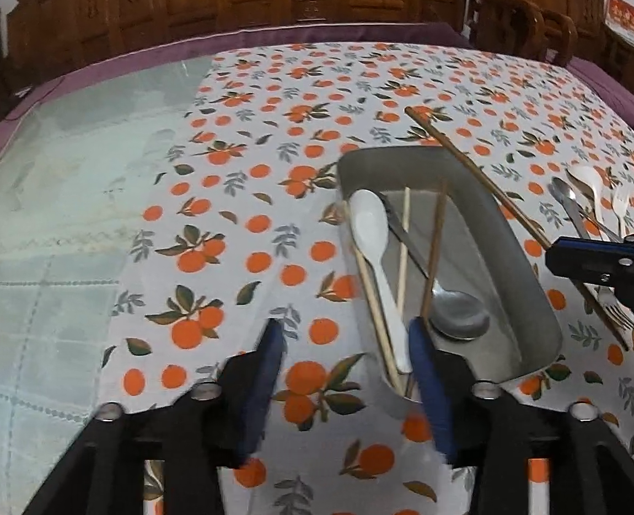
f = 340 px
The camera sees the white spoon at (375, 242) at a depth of 27 centimetres.
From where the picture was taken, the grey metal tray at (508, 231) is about 22 centimetres away.
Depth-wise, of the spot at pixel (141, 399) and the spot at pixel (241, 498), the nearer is the spot at pixel (241, 498).
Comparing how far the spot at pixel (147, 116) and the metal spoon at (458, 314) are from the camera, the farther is the spot at pixel (147, 116).
